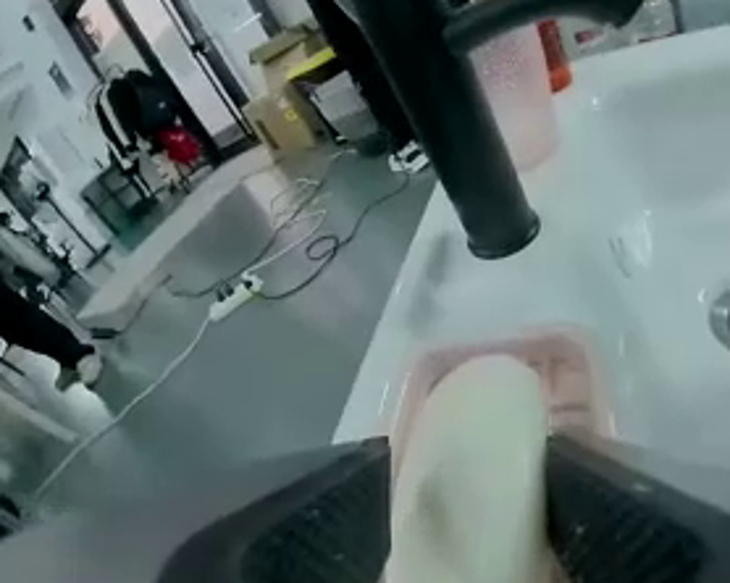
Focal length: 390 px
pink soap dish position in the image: <573, 363>
